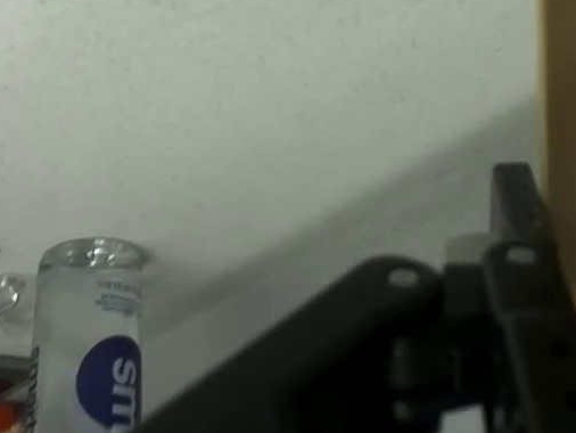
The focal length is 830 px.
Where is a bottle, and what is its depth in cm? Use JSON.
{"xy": [85, 397], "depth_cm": 53.9}
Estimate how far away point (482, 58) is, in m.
0.491
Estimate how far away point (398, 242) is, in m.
0.611
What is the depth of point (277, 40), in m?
0.448
